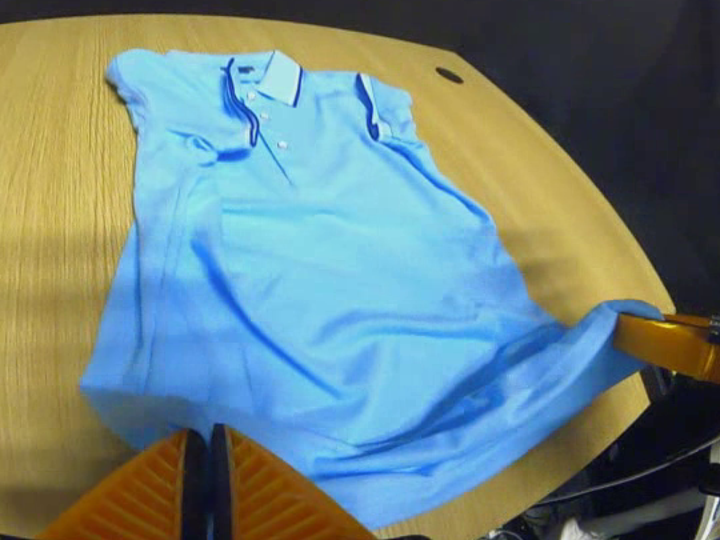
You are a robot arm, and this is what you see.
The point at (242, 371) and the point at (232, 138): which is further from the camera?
point at (232, 138)
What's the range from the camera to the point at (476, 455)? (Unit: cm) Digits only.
24.6
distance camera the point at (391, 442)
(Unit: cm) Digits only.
23.6
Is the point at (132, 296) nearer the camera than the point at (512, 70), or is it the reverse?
point at (132, 296)
